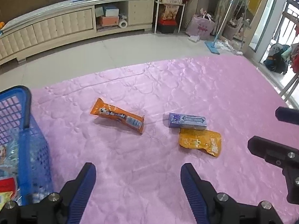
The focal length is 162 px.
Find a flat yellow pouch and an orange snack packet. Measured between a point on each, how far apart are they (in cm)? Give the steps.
Flat yellow pouch: at (201, 141), depth ~ 29.5 cm
Orange snack packet: at (117, 115), depth ~ 30.5 cm
Difference across the image ~ 16.8 cm
Depth difference = 30.5 - 29.5 = 1.0 cm
Total distance = sqrt(difference across the image**2 + depth difference**2) = sqrt(16.8**2 + 1.0**2) = 16.8 cm
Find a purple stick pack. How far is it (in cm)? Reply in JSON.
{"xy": [187, 120], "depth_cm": 30.9}
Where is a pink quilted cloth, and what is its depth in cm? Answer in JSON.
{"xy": [134, 156], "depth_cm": 28.0}
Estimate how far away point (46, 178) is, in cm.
21.2
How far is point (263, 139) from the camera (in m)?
0.11
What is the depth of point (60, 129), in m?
0.30
